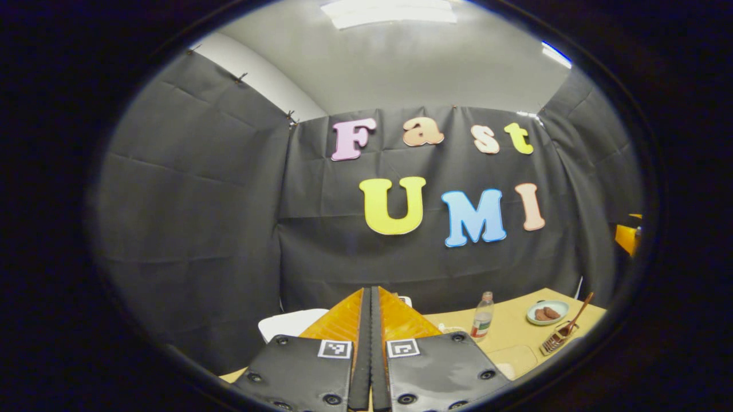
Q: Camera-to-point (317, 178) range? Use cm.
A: 110.4 centimeters
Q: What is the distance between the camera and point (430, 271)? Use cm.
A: 84.0 centimeters
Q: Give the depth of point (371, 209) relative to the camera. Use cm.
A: 95.3 centimeters
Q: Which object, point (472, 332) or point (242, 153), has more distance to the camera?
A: Point (242, 153)
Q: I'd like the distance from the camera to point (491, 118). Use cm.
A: 89.7 centimeters
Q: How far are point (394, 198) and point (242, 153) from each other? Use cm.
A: 93.2 centimeters
